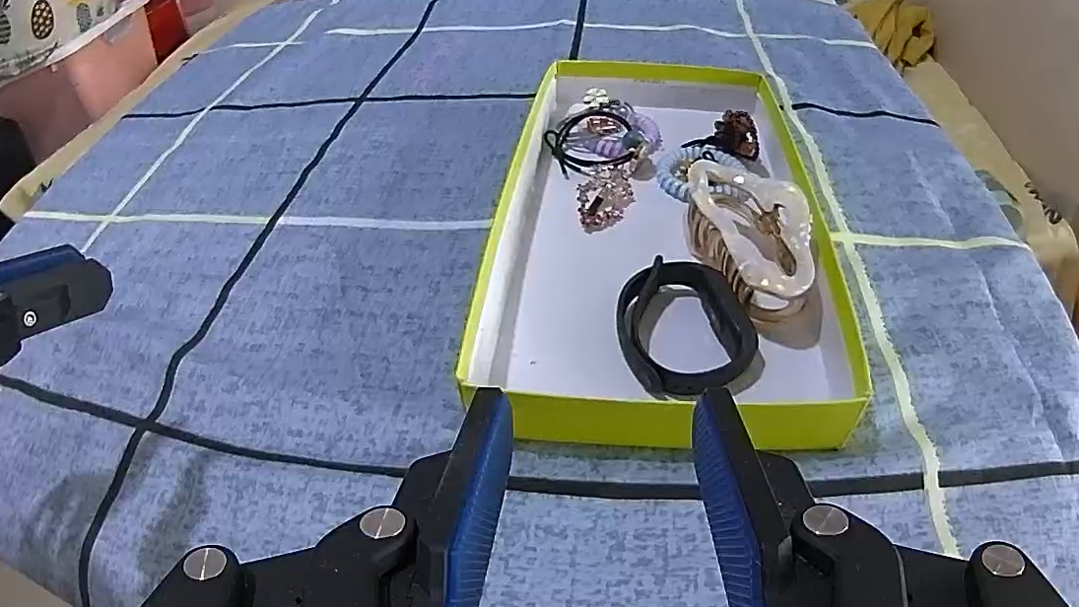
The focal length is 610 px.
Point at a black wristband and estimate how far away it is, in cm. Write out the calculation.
Pixel: (730, 324)
Edge pixels: (625, 360), (734, 296)
Apparent span = sqrt((734 - 625)**2 + (360 - 296)**2) = 126 px
Physical span ~ 5.4 cm
Distance = focal length * physical span / apparent span = 610 * 5.4 / 126 = 26.1 cm
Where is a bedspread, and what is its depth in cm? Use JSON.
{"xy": [254, 391], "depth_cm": 23.0}
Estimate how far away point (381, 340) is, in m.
0.26
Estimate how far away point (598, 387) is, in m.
0.24
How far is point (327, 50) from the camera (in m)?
0.53
